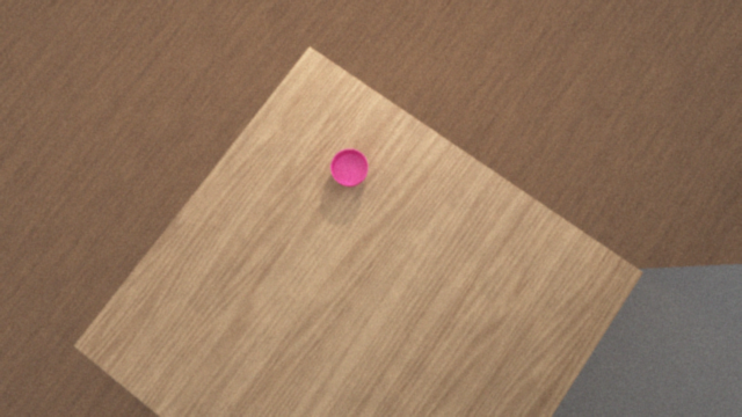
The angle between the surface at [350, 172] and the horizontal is 0 degrees.
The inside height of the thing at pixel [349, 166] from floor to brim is 31 mm.
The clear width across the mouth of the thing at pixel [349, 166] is 81 mm.
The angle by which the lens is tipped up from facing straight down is 9 degrees.
